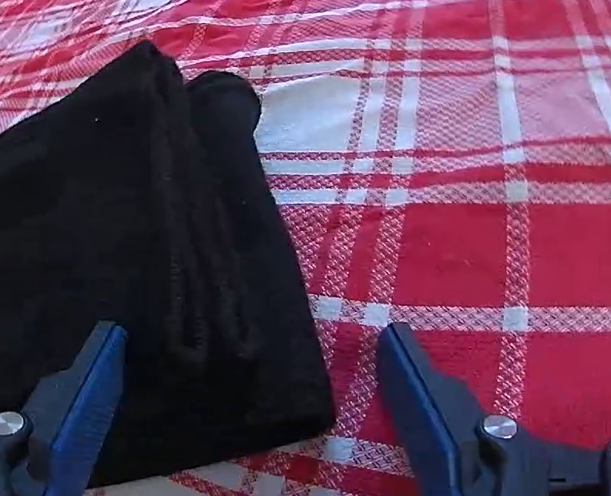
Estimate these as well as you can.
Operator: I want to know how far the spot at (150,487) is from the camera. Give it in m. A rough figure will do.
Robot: 0.12
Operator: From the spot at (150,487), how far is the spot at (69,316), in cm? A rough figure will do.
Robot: 5
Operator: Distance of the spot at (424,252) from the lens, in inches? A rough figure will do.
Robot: 5
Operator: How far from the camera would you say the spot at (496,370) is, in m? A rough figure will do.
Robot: 0.11
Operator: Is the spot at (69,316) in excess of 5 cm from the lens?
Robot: yes
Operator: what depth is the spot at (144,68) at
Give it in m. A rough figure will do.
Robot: 0.15
